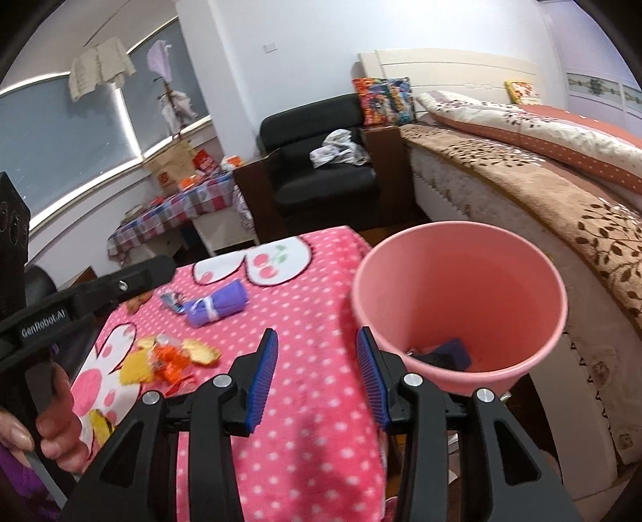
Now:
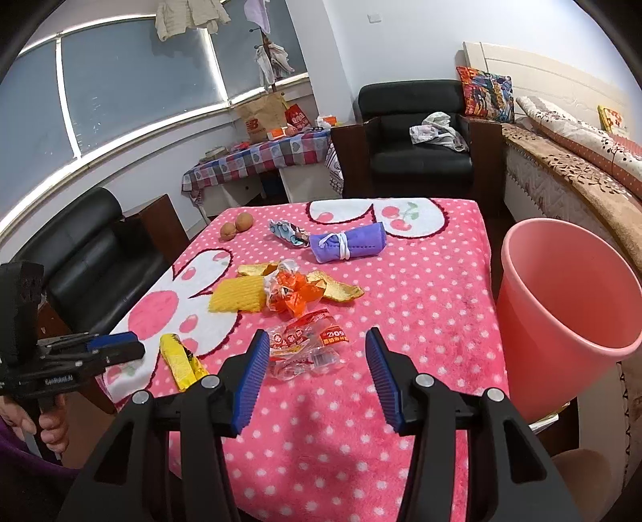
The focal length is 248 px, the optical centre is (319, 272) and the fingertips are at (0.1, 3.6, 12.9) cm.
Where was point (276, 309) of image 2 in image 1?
[162, 378]
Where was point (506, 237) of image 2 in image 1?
[362, 264]
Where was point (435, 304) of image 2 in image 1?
[287, 353]
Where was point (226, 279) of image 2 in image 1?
[131, 354]
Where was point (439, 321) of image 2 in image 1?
[289, 371]
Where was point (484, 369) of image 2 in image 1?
[325, 418]
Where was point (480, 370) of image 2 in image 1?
[322, 418]
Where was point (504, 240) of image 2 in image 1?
[359, 268]
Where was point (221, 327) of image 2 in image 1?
[130, 397]
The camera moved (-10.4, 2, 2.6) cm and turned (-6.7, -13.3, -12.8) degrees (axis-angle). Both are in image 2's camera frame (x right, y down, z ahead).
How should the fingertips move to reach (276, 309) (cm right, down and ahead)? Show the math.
Same point in image 1: (162, 378)
Lens distortion: too large to triangulate
Estimated depth ≈ 25.8 cm
Right of the camera = (x − centre x) × depth ÷ focal length = (276 − 319) × 25.8 ÷ 248 = -4.5 cm
Down from the camera = (y − centre y) × depth ÷ focal length = (309 − 272) × 25.8 ÷ 248 = 3.8 cm
Offset = (right, down, depth) − fingertips = (-4.5, 3.8, 25.8) − (0.1, 3.6, 12.9) = (-4.6, 0.2, 12.9) cm
Between the fingers? no
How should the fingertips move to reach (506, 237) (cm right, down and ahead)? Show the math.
Same point in image 1: (362, 264)
Lens distortion: too large to triangulate
Estimated depth ≈ 21.7 cm
Right of the camera ≈ 21.0 cm
Down from the camera ≈ -3.9 cm
Offset = (right, down, depth) − fingertips = (21.0, -3.9, 21.7) − (0.1, 3.6, 12.9) = (20.9, -7.5, 8.8) cm
Between the fingers? no
